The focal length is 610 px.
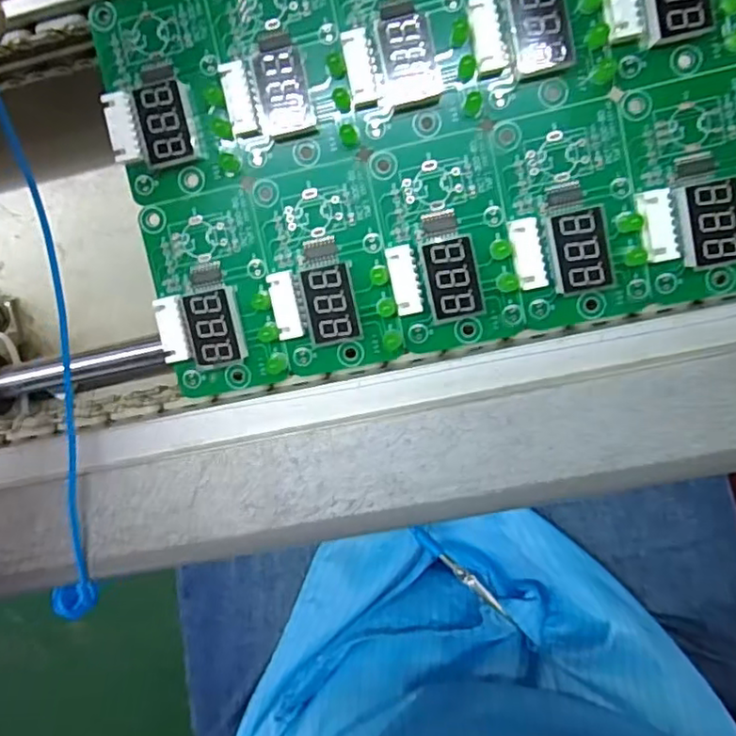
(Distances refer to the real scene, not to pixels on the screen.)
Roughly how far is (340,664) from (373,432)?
0.212 meters

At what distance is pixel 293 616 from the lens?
36.7cm

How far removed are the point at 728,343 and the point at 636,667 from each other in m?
0.208

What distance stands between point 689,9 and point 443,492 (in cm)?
14.9

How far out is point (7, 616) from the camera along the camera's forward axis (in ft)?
3.655

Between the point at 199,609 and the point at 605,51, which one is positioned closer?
the point at 605,51

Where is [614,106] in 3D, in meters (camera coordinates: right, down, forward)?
(0.070, -0.075, 0.172)

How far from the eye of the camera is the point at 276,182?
7.09 inches

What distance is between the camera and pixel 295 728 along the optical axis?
336 mm

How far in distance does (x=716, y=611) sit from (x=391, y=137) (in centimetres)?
32.3

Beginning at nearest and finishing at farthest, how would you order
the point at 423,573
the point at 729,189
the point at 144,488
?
the point at 729,189 < the point at 144,488 < the point at 423,573

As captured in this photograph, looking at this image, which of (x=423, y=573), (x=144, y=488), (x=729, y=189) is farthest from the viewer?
(x=423, y=573)

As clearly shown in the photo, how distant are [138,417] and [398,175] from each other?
0.375 ft

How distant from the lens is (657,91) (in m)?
0.172

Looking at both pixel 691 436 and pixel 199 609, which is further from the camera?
pixel 199 609

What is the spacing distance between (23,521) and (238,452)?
0.250ft

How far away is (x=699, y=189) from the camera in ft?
0.558

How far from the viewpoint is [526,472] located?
18.3 cm

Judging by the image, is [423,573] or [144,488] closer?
[144,488]

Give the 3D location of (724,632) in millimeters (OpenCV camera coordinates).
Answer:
(192, 142, 355)

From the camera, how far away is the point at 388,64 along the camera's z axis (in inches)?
6.58

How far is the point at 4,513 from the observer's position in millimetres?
196

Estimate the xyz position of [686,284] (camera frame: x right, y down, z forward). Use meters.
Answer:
(0.093, -0.025, 0.182)
